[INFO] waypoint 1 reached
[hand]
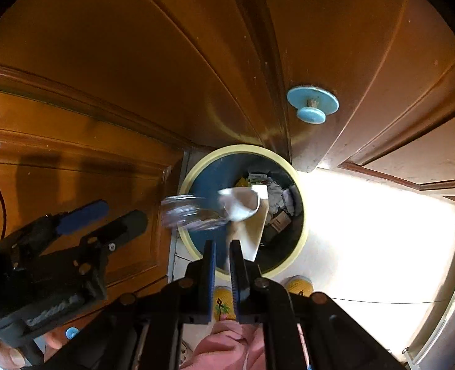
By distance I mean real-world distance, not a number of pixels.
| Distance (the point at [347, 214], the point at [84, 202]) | 25 inches |
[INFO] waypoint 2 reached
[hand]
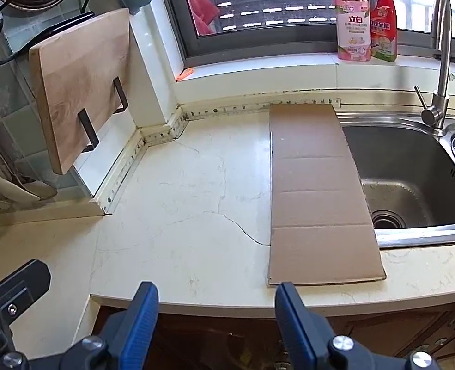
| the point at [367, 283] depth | 13 inches |
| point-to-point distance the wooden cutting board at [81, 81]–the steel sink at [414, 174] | 32 inches |
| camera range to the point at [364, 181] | 29 inches |
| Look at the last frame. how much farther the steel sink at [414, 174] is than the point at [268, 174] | 4 inches |
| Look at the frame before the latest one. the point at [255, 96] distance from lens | 6 inches |
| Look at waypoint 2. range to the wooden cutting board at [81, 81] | 16 inches |
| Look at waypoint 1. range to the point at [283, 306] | 2 inches |
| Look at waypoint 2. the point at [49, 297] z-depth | 16 inches |
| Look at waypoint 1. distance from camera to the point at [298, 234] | 12 inches |
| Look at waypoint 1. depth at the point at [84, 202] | 11 inches |
